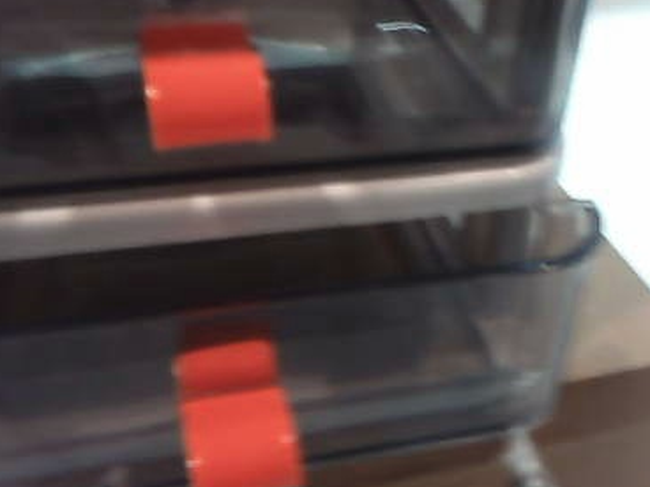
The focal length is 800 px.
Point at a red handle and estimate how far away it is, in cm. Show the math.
Pixel: (239, 447)
Opposite edges: (183, 431), (293, 414)
Apparent size = sqrt((293 - 183)^2 + (431 - 414)^2) = 111 px
True size: about 1.8 cm
Depth = focal length * true size / apparent size = 800 * 1.8 / 111 = 13.0 cm
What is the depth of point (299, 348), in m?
0.149
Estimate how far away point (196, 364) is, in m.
0.140
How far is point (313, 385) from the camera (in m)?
0.153
